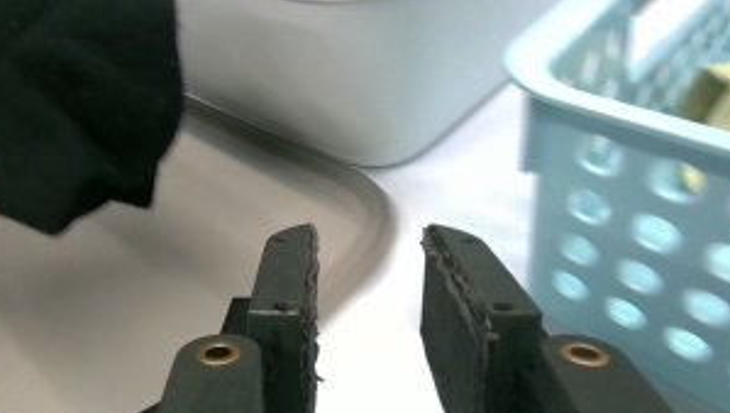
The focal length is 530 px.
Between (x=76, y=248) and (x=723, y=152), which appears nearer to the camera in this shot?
(x=723, y=152)

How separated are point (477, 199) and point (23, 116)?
0.16 metres

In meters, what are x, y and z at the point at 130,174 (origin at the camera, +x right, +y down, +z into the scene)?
(-0.068, -0.009, 0.150)

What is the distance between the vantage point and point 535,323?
6.8cm

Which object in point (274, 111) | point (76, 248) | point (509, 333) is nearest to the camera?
point (509, 333)

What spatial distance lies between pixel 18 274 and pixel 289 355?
0.618 feet

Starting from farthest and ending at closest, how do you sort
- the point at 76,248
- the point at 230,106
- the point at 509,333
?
the point at 230,106 → the point at 76,248 → the point at 509,333

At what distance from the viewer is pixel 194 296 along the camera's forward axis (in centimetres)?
18.8

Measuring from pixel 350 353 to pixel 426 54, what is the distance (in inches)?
4.31

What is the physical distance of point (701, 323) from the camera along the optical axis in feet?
0.41

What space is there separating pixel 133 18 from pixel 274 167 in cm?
10.3

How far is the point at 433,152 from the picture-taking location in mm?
235

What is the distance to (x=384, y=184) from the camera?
223 mm

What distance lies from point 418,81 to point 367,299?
0.08m

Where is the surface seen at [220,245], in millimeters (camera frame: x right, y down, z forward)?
(-57, 15, 206)

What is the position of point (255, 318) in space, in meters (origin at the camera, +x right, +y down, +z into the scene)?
(-0.015, 0.015, 0.071)

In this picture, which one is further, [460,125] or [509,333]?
[460,125]

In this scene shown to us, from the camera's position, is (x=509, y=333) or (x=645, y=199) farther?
(x=645, y=199)

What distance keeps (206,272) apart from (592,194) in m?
0.14

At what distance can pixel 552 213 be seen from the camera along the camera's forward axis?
137mm

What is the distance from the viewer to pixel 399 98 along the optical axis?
0.20 m

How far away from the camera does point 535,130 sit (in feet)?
0.41

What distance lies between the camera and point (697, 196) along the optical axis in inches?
4.24
